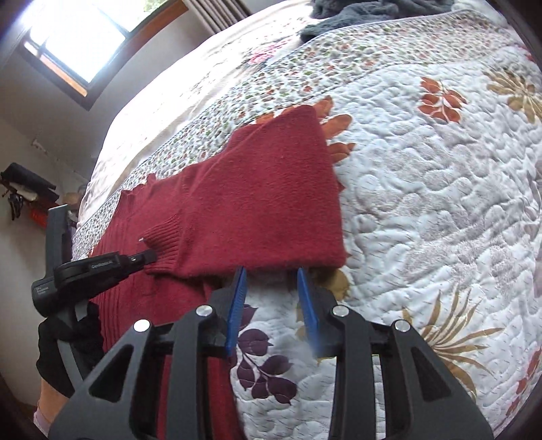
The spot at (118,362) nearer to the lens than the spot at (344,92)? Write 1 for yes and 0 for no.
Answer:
1
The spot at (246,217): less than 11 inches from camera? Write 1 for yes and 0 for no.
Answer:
1
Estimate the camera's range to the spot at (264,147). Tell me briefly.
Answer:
Maybe 7.2 inches.
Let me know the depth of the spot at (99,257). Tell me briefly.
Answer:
Somewhere near 6.0 inches.
